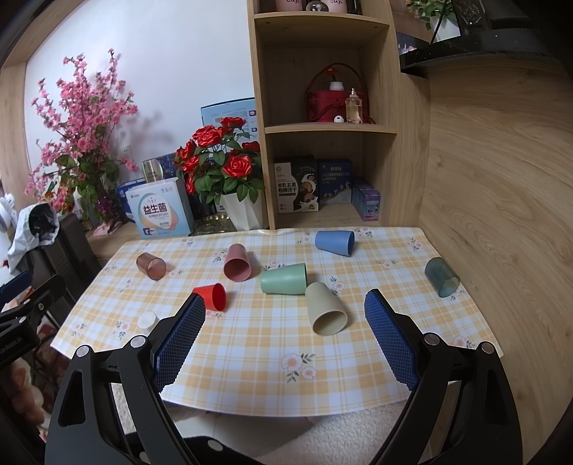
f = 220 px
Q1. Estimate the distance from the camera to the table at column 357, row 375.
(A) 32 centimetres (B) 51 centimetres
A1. (A)

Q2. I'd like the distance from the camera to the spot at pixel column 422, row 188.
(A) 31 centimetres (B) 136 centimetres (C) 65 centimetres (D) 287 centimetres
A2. (C)

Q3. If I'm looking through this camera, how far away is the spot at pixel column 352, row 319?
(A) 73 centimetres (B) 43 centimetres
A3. (B)

